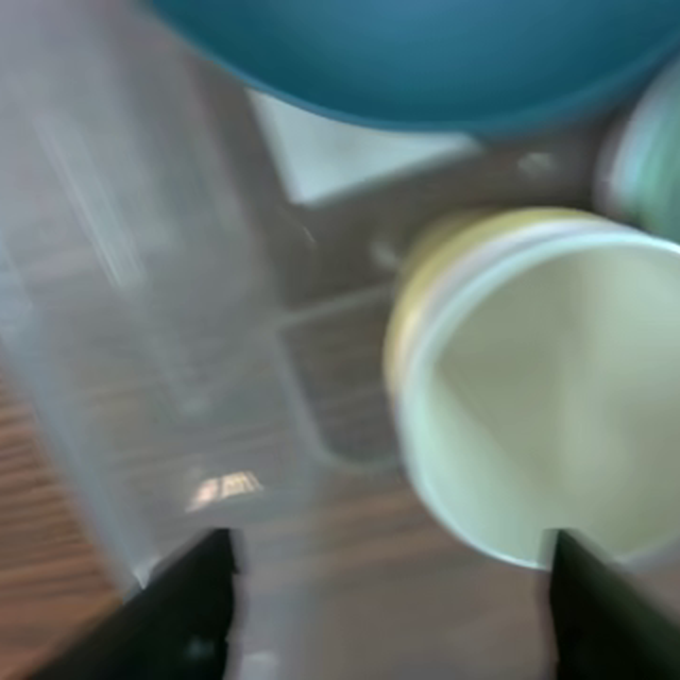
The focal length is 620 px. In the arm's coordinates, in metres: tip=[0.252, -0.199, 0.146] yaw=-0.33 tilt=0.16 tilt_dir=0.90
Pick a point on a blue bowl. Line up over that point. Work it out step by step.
Blue bowl: at (397, 65)
Spot straight below the gripper: (372, 308)
Gap right in the image ~ 0.008 m
Gap up in the image ~ 0.088 m
Image right, in the arm's axes = (cos(yaw), sin(yaw)) = (cos(-0.33), sin(-0.33)) = (0.946, -0.324)
Image up, in the arm's axes = (-sin(yaw), cos(yaw)) = (0.324, 0.946)
Move = gap right * image right + gap up * image up = 0.008 * (0.946, -0.324) + 0.088 * (0.324, 0.946) = (0.036, 0.081) m
Target = tip + move = (0.252, -0.199) + (0.036, 0.081) = (0.288, -0.118) m
Distance to move = sqrt(0.036**2 + 0.081**2) = 0.089 m
Lined up already (within 0.02 m)? 0.089 >= 0.02, so no
